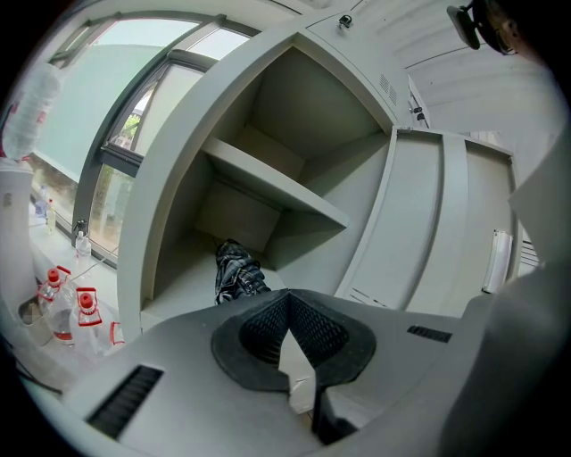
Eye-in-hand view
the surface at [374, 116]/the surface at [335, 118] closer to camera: the surface at [374, 116]
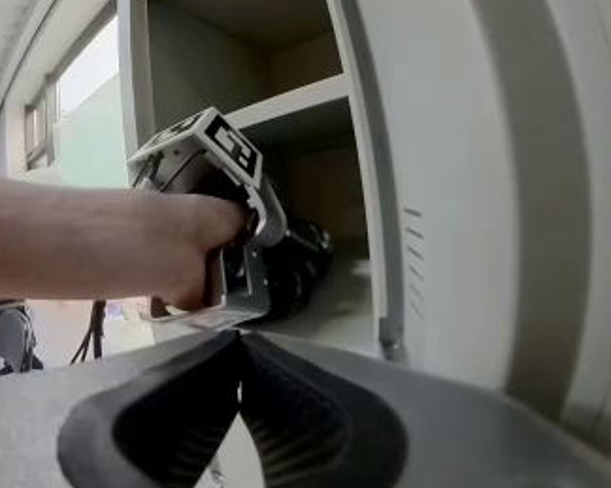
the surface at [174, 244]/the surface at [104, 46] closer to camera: the surface at [174, 244]
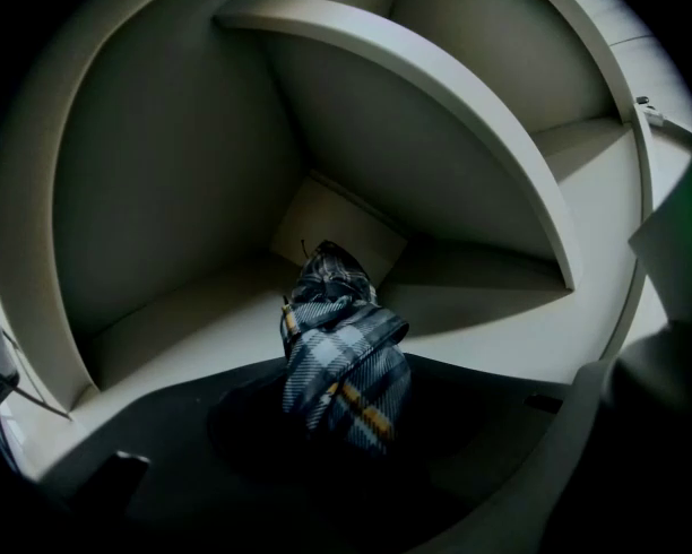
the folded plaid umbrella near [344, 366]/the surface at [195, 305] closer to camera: the folded plaid umbrella near [344, 366]
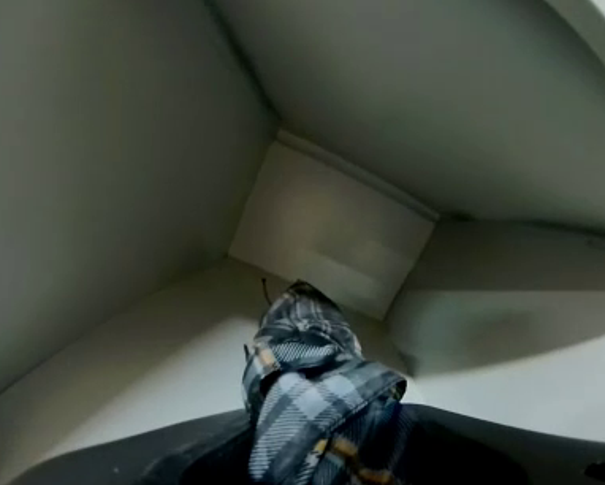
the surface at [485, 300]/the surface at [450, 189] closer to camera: the surface at [485, 300]
